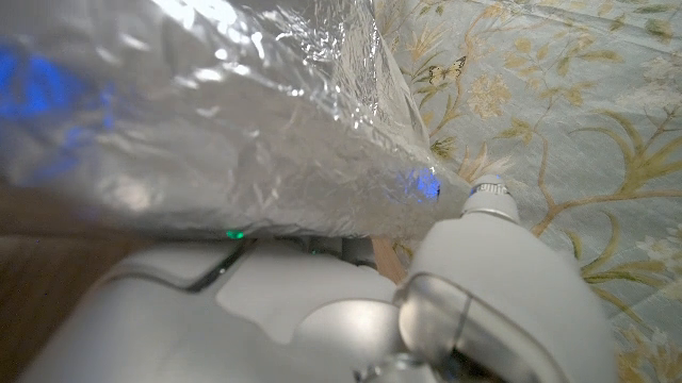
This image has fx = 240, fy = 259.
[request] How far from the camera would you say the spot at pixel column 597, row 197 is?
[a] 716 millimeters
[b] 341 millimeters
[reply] [b]
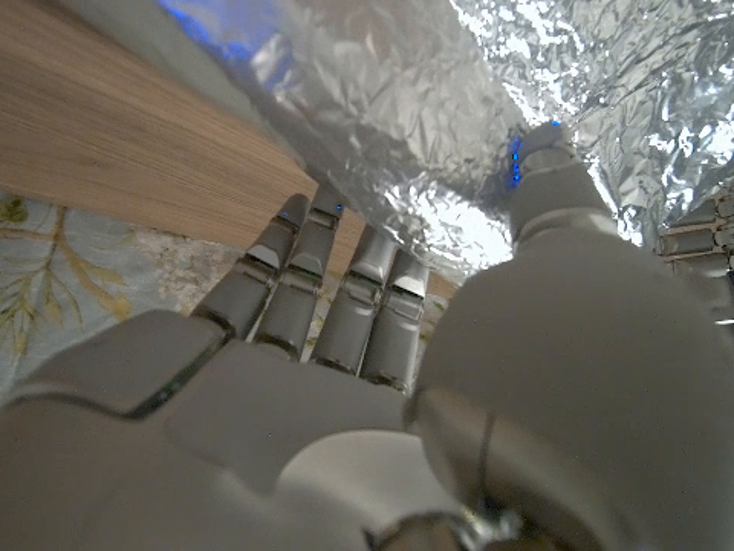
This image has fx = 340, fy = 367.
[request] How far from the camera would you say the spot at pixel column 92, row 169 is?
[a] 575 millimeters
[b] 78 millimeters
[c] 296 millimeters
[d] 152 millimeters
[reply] [c]
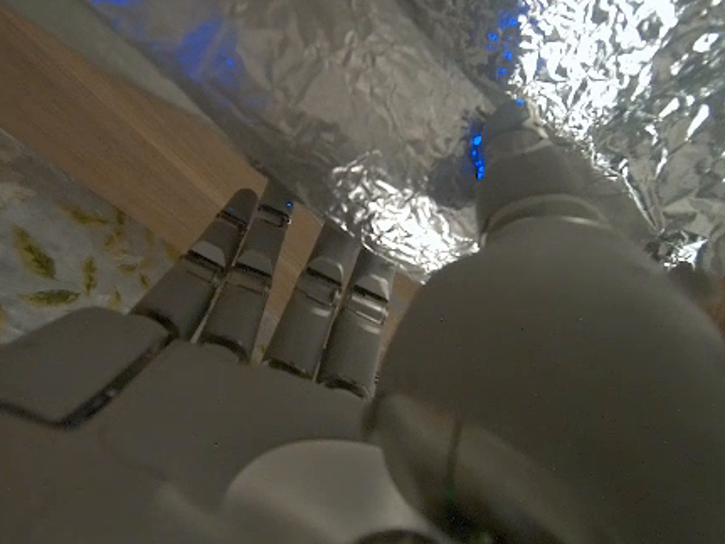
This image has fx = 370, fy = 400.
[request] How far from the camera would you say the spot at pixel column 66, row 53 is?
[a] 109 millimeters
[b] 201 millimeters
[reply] [b]
